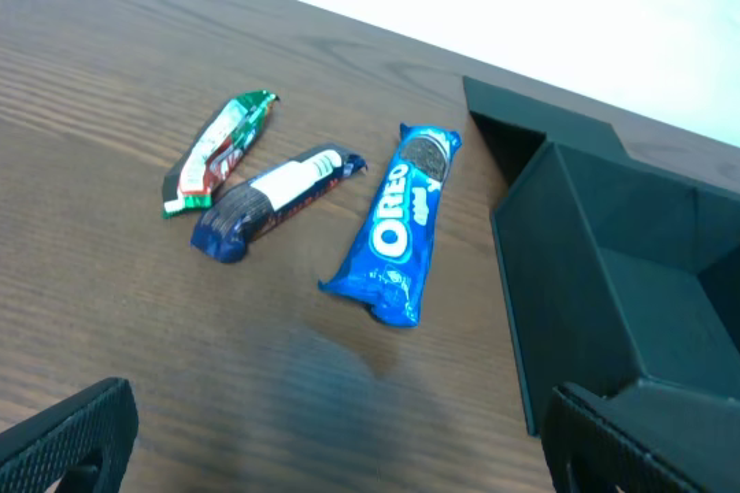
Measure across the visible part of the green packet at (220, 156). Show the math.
True size ≈ 3.2 cm
Edges: (196, 140), (235, 166)
Size in pixels = √((235 − 196)² + (166 − 140)²) = 47 px
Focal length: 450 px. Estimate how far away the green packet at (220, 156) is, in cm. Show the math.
Distance from the camera = focal length × true size ÷ size in pixels = 450 × 3.2 ÷ 47 = 30.6 cm
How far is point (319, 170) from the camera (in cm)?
30.5
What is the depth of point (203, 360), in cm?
22.4
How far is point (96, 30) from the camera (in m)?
0.384
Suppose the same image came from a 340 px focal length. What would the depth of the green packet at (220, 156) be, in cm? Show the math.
Distance from the camera = focal length × true size ÷ size in pixels = 340 × 3.2 ÷ 47 = 23.1 cm
